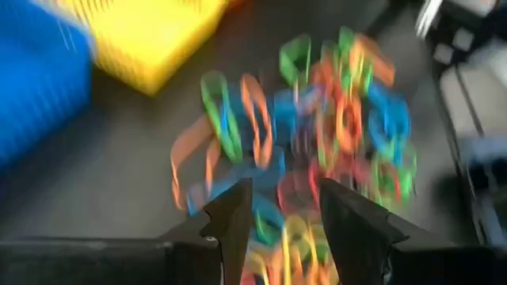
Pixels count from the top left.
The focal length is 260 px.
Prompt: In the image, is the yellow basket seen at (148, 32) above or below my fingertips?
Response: Above

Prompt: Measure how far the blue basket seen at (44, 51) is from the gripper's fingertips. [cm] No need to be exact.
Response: 21 cm

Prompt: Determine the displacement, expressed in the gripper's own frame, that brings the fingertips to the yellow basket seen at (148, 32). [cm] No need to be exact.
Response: 12 cm left, 7 cm up, 18 cm forward

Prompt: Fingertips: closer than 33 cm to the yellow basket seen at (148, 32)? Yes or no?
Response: Yes

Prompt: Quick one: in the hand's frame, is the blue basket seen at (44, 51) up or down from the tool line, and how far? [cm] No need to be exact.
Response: 6 cm up

